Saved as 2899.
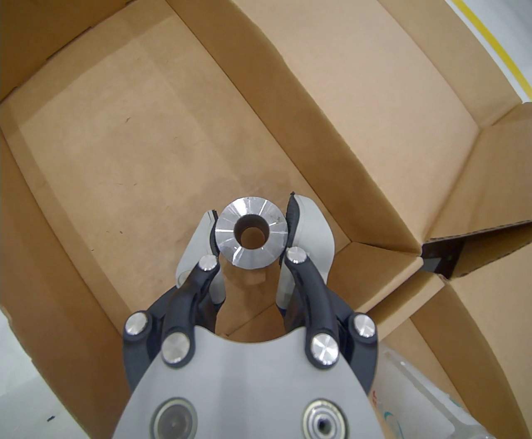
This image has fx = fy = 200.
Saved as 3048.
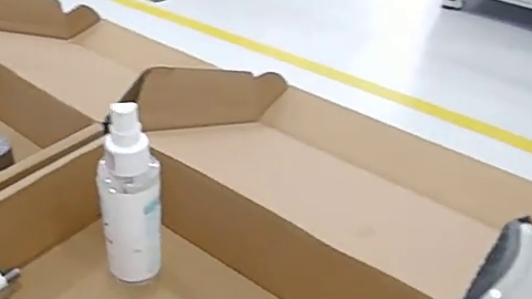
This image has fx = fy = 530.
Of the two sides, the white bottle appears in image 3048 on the left.
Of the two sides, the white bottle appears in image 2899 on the right.
